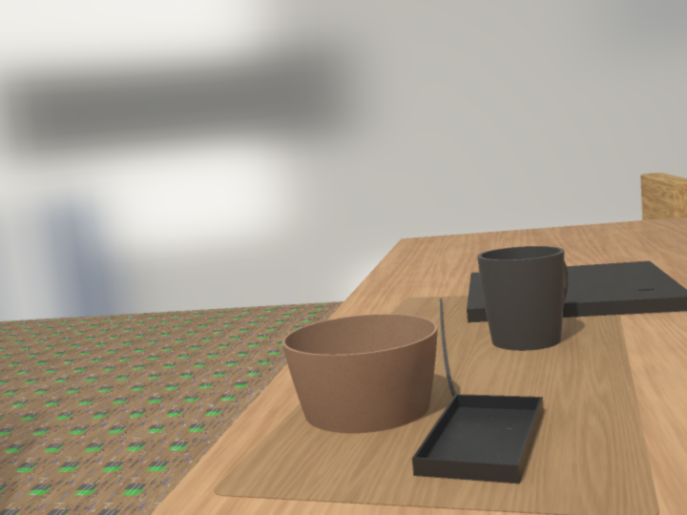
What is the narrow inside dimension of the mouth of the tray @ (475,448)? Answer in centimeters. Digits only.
5.6
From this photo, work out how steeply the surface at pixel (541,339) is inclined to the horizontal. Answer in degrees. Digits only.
83
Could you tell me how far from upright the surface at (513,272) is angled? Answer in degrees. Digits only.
3
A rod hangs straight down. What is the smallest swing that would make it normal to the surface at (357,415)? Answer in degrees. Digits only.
78
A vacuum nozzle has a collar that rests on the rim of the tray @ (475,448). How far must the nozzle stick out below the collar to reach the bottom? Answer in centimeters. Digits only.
0.9
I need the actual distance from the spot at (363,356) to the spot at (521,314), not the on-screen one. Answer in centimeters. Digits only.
20.9
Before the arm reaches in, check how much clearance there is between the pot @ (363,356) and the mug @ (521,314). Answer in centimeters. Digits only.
10.8
